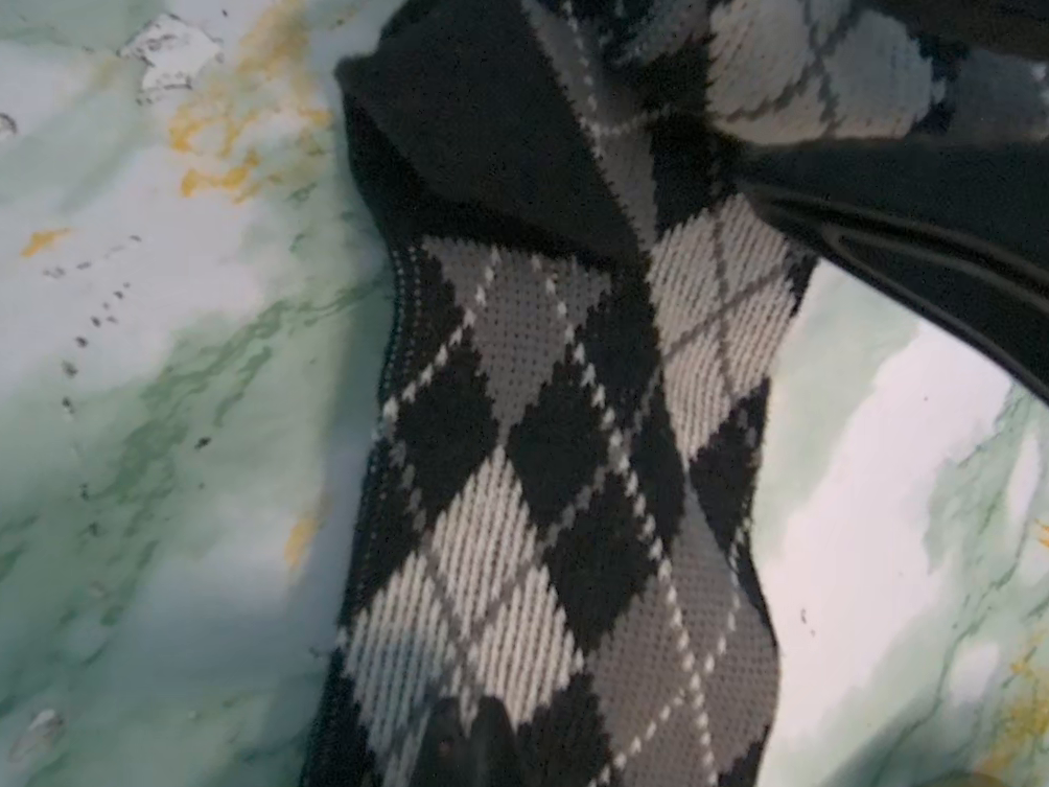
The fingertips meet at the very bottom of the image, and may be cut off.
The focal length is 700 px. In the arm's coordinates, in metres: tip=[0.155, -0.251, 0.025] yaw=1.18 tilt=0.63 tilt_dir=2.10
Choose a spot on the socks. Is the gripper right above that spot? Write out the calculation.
Socks: at (557, 487)
Going straight down, the gripper lands at: (410, 683)
Gap right in the image ~ 0.018 m
Gap up in the image ~ 0.029 m
Image right, in the arm's axes = (cos(yaw), sin(yaw)) = (cos(1.18), sin(1.18)) = (0.381, 0.925)
Image up, in the arm's axes = (-sin(yaw), cos(yaw)) = (-0.925, 0.381)
Move = gap right * image right + gap up * image up = 0.018 * (0.381, 0.925) + 0.029 * (-0.925, 0.381) = (-0.020, 0.028) m
Target = tip + move = (0.155, -0.251) + (-0.020, 0.028) = (0.135, -0.223) m
Distance to move = sqrt((-0.020)**2 + 0.028**2) = 0.034 m
Lined up (within 0.02 m)? 0.034 >= 0.02, so no
